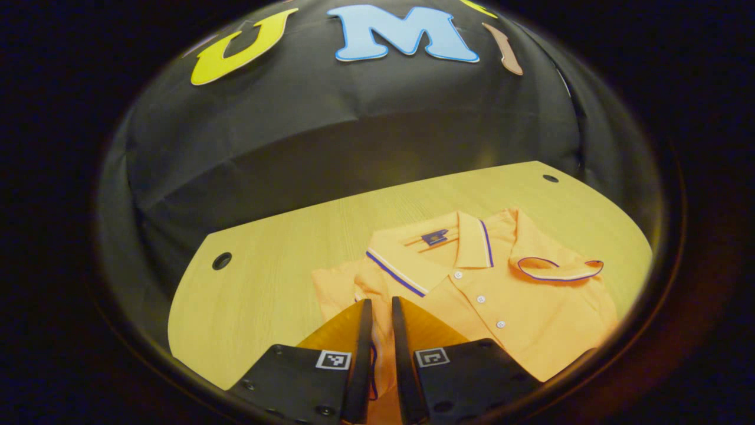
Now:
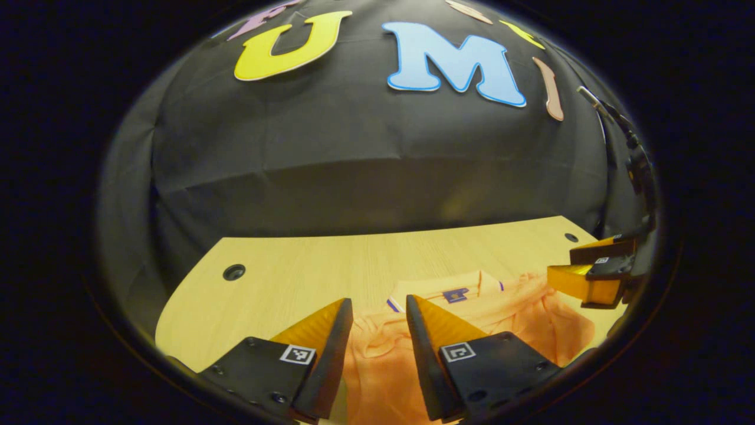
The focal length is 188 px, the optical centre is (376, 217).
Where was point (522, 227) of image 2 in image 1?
[497, 172]
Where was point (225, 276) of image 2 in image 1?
[215, 267]
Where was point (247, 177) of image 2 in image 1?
[218, 169]
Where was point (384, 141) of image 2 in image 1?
[340, 107]
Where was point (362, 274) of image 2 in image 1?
[340, 234]
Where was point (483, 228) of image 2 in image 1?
[456, 176]
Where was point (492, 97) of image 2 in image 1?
[443, 56]
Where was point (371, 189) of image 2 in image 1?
[336, 154]
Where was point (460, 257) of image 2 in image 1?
[435, 203]
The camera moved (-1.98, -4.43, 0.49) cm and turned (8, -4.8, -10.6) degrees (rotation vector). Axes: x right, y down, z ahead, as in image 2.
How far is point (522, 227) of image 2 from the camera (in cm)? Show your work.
Match in image 1: (497, 172)
Lens distortion: too large to triangulate
Depth ~ 37.8 cm
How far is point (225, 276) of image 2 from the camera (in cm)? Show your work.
Match in image 1: (215, 267)
Lens distortion: too large to triangulate
Depth ~ 28.6 cm
